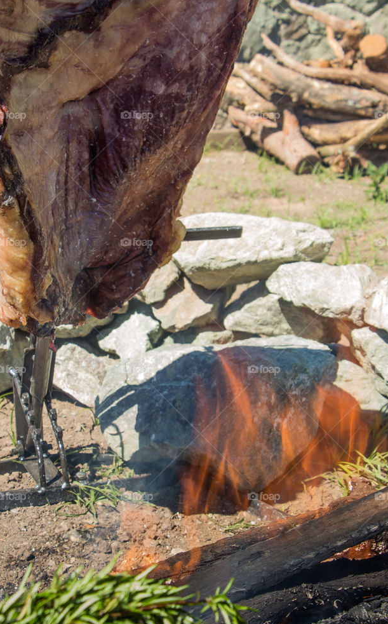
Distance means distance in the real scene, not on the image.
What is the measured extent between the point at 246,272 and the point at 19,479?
2138 mm

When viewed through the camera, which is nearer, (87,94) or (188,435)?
(87,94)

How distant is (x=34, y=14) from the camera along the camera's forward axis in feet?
5.81

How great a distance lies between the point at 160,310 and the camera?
4.55 metres

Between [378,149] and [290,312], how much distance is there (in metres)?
3.42

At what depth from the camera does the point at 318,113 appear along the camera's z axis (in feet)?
23.3

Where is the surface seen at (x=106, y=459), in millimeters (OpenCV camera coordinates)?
(-528, 890, 3566)

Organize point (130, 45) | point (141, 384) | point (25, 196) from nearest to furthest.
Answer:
point (25, 196), point (130, 45), point (141, 384)

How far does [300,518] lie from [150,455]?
1.39 metres

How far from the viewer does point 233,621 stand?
1260 millimetres

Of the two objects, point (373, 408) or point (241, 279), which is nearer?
point (373, 408)

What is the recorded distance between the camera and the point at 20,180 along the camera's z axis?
174cm

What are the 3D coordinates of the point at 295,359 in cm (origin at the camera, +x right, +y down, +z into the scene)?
(60, 28, 353)

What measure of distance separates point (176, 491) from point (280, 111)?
525 cm

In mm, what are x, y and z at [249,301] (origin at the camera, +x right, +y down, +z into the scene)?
(418, -78, 4506)

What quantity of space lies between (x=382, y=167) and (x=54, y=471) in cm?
479

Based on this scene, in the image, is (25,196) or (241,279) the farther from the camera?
(241,279)

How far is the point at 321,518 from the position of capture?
216 centimetres

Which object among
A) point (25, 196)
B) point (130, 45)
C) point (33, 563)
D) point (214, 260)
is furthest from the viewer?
point (214, 260)

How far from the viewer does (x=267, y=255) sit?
14.1 ft

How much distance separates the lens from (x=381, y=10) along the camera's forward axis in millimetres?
7720

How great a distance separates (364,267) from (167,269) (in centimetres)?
145

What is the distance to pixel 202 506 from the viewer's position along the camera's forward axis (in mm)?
3329
